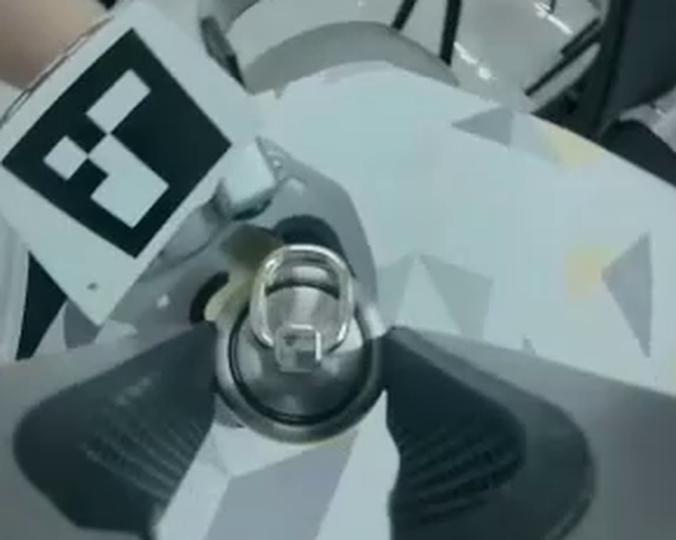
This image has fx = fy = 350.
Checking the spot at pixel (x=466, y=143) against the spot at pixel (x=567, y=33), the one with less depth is the spot at pixel (x=466, y=143).
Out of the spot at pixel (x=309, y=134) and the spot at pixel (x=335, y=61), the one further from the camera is the spot at pixel (x=335, y=61).
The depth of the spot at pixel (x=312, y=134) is 27 centimeters.
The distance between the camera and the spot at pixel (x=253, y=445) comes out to 22 centimeters.
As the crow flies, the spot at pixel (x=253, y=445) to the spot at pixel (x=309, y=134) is 23 centimeters.
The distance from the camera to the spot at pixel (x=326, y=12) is 131 centimeters.
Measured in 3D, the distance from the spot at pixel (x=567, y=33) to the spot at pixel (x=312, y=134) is 193 centimeters.
